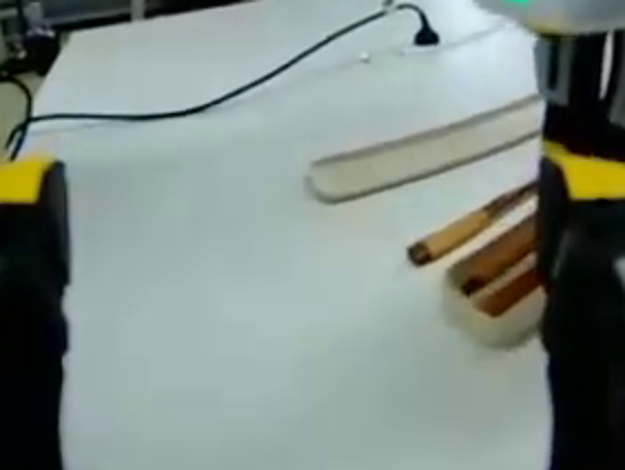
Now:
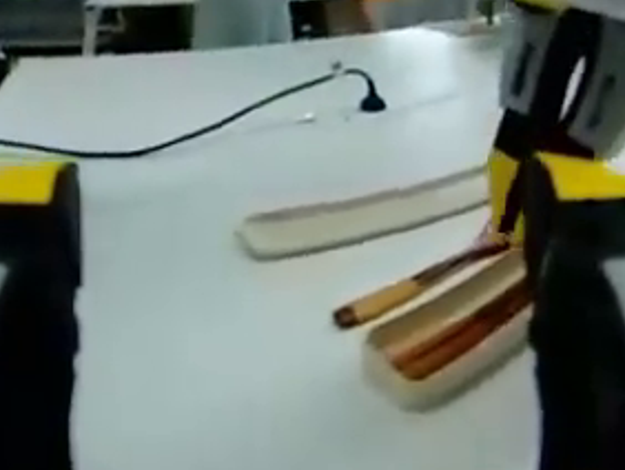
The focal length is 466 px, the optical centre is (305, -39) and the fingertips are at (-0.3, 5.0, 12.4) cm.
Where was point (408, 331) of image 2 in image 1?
[484, 266]
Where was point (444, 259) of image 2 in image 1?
[514, 187]
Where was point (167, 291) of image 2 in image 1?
[236, 243]
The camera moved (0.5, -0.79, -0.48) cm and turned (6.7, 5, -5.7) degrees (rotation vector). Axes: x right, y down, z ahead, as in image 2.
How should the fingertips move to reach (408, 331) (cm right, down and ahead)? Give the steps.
In image 1: (484, 266)
Lens distortion: too large to triangulate
Depth by eye ≈ 18.3 cm
Right of the camera ≈ 5.4 cm
Down from the camera ≈ 19.5 cm
From the fingertips = (right, down, depth) − fingertips = (5.4, 19.5, 18.3) − (-0.3, 5.0, 12.4) = (5.7, 14.5, 5.9) cm
If I closed now, would that point be between the fingertips? no
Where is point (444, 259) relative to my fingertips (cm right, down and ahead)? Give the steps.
In image 1: (514, 187)
Lens distortion: too large to triangulate
Depth by eye ≈ 25.9 cm
Right of the camera ≈ 9.4 cm
Down from the camera ≈ 20.3 cm
From the fingertips = (right, down, depth) − fingertips = (9.4, 20.3, 25.9) − (-0.3, 5.0, 12.4) = (9.7, 15.3, 13.5) cm
If I closed now, would that point be between the fingertips? no
